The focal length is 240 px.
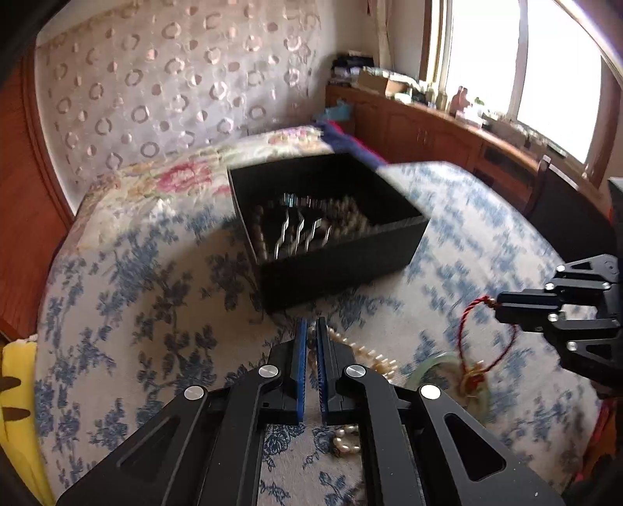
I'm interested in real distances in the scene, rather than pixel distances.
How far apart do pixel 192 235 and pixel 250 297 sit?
10.3 cm

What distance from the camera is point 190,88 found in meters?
1.273

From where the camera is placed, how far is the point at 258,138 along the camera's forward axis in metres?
1.180

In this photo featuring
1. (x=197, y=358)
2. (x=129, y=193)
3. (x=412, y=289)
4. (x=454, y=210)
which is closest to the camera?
(x=197, y=358)

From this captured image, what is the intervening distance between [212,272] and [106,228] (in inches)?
31.64

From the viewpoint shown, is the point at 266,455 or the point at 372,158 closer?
the point at 266,455

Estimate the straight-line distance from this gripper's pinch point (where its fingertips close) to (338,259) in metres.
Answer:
0.045

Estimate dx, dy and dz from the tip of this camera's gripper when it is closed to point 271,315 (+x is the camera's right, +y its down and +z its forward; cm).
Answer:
(-2.8, 0.2, 3.7)

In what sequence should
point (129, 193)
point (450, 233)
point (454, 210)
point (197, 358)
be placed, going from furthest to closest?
point (129, 193)
point (454, 210)
point (450, 233)
point (197, 358)

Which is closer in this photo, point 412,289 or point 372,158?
point 412,289

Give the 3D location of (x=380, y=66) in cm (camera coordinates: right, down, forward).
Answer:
(57.9, -166.6, 143.0)

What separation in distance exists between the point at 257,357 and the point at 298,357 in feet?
0.223

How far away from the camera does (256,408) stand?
6.2 cm

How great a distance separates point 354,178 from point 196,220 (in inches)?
6.88

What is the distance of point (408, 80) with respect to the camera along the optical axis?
49.42 inches

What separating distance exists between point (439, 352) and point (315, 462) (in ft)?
0.368

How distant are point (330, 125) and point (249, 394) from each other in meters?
1.511

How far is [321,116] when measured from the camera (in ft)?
5.167

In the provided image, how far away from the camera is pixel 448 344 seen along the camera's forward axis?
152 mm

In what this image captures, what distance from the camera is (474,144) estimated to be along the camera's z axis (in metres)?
0.940

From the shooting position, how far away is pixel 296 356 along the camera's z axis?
0.297 ft

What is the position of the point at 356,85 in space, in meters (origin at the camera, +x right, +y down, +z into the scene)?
(0.362, -1.454, 1.511)

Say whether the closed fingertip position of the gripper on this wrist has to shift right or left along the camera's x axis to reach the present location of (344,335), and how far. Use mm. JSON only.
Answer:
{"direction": "right", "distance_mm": 23}

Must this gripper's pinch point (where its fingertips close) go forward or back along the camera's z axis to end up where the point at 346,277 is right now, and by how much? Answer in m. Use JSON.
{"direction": "forward", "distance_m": 0.037}

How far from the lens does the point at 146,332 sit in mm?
149

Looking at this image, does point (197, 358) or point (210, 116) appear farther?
point (210, 116)

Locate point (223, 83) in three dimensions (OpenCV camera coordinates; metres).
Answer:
(-0.685, -1.419, 1.375)
